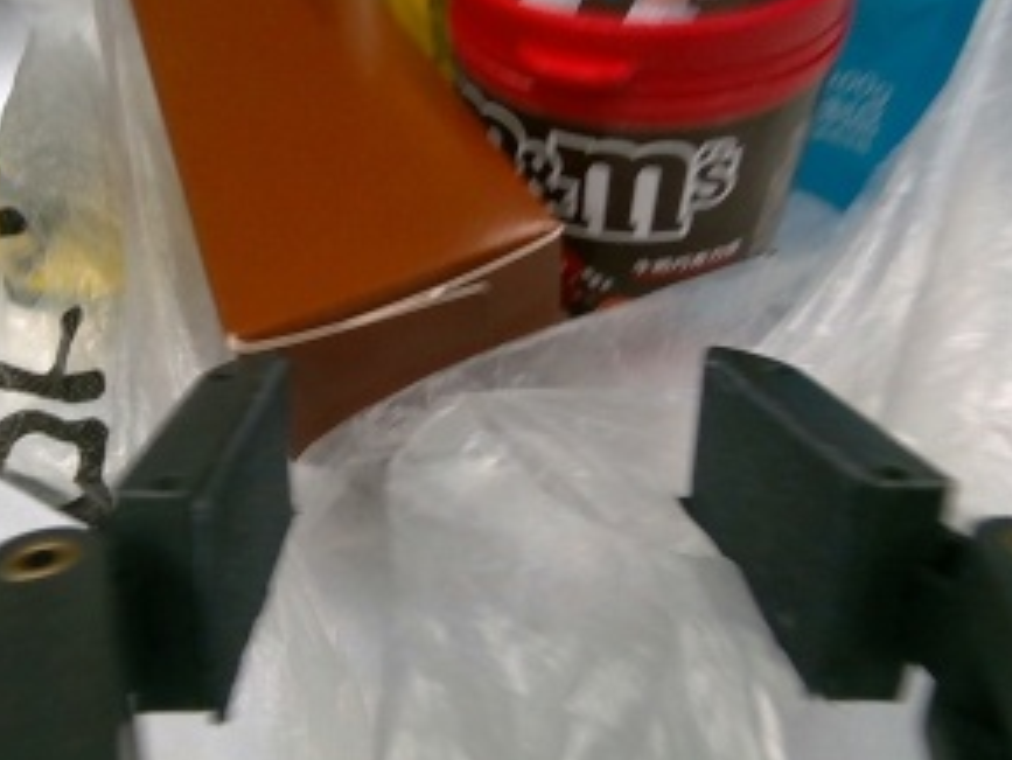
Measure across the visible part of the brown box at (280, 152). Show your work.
Real size ≈ 4.6 cm
Endpoints: (189, 198), (434, 77)
Size in the image = √((434 − 189)² + (198 − 77)²) = 273 px
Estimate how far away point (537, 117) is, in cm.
11.6
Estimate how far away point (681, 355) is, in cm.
13.7
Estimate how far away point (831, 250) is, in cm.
16.6
